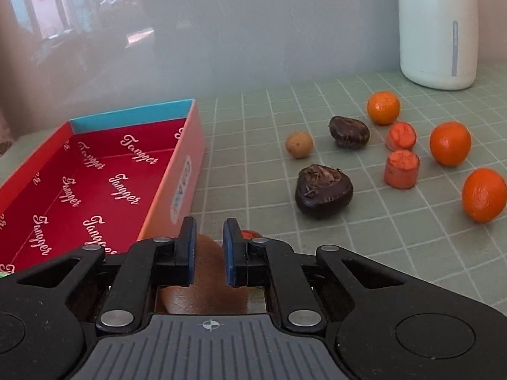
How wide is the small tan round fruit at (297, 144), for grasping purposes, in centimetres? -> 2.7 centimetres
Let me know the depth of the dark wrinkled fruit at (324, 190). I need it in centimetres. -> 22.9 centimetres
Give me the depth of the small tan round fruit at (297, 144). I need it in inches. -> 11.8 inches
